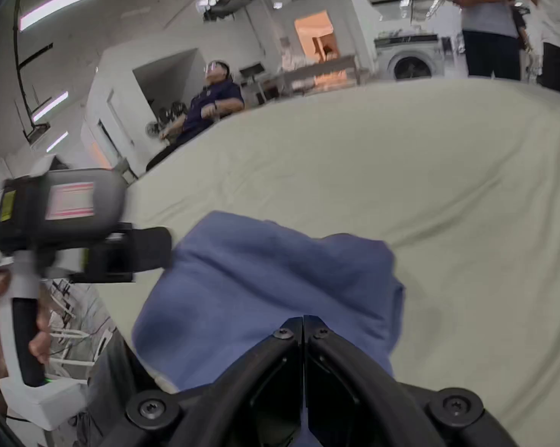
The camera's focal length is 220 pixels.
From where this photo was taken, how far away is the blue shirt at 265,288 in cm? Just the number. 14.8
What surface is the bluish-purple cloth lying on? A table covered with pale fabric
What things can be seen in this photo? A bluish-purple cloth on a large pale covered table, black gripper fingers, a hand-held device at the left, people, and a front-loading washing machine in the background.
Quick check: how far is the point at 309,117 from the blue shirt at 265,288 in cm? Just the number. 58.0
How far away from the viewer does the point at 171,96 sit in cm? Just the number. 538.3
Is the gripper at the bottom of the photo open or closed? The gripper looks closed, with its two black fingers together.
